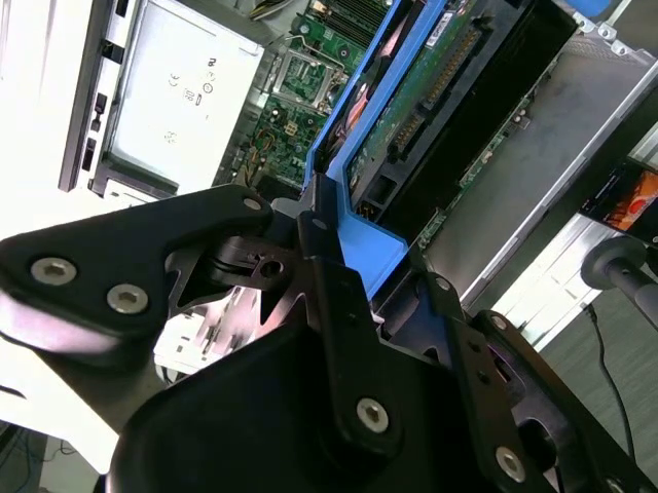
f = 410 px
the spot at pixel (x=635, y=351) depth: 178.0cm.
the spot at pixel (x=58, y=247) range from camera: 6.9cm.
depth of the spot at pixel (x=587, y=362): 182.3cm.
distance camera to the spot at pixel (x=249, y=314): 56.9cm.
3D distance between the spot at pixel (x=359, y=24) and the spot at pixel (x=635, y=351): 205.1cm.
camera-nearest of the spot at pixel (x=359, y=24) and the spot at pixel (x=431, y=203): The spot at pixel (x=431, y=203).
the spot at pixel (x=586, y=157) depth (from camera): 29.4cm.
